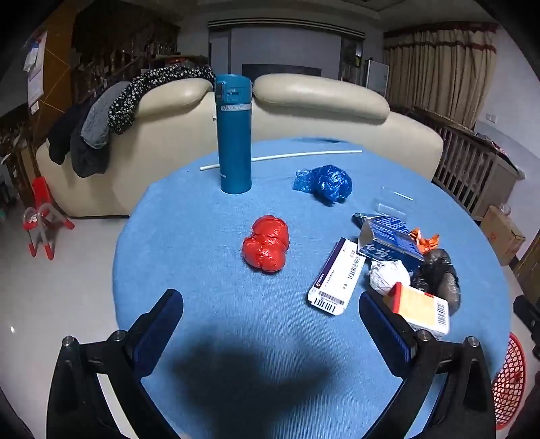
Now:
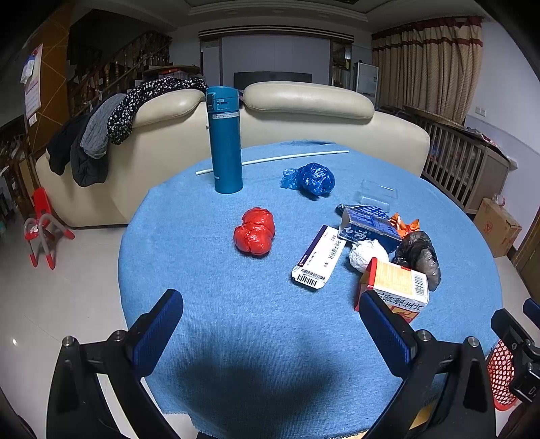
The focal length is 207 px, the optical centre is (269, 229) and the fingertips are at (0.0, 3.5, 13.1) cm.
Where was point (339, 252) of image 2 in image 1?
[358, 270]
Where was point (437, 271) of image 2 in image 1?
[458, 298]
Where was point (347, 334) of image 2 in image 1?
[362, 362]
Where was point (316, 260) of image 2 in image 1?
[335, 281]
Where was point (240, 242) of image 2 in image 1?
[250, 257]
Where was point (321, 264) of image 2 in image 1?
[340, 286]
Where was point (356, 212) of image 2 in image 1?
[378, 225]
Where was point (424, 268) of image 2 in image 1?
[446, 294]
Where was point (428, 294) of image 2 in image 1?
[448, 323]
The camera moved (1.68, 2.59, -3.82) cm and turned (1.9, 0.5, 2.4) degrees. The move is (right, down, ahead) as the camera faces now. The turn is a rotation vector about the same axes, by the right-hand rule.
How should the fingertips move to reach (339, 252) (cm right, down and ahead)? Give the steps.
Match in image 1: (358, 270)
Lens distortion: too large to triangulate
Depth by eye ≈ 29.4 cm
Right of the camera ≈ 10.5 cm
Down from the camera ≈ 3.3 cm
Offset = (right, down, depth) - fingertips = (10.5, 3.3, 29.4) - (0.0, 3.5, 13.1) = (10.5, -0.2, 16.3) cm
Between the fingers? no
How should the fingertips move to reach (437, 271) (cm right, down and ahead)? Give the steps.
Match in image 1: (458, 298)
Lens distortion: too large to triangulate
Depth by eye ≈ 20.3 cm
Right of the camera ≈ 22.4 cm
Down from the camera ≈ 5.6 cm
Offset = (right, down, depth) - fingertips = (22.4, 5.6, 20.3) - (0.0, 3.5, 13.1) = (22.4, 2.1, 7.2) cm
Between the fingers? no
